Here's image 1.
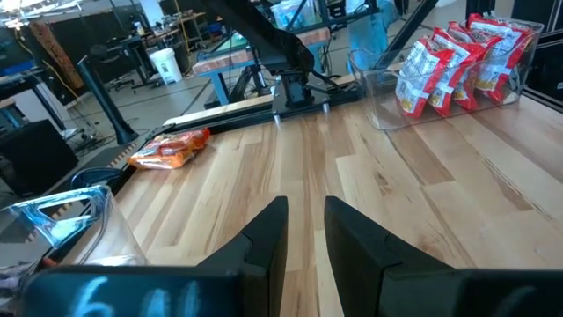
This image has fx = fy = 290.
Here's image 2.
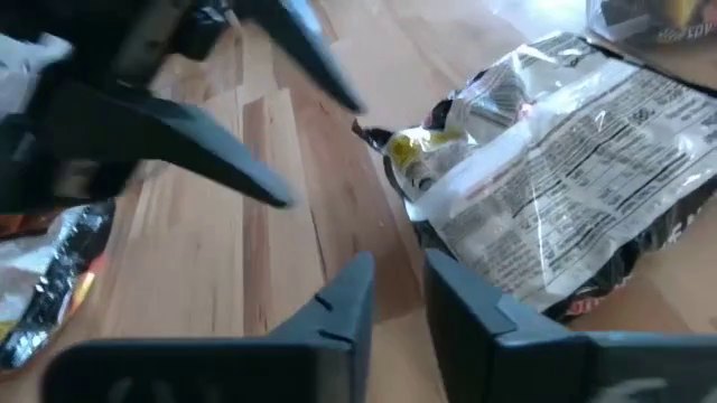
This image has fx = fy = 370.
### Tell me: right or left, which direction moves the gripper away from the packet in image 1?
Left

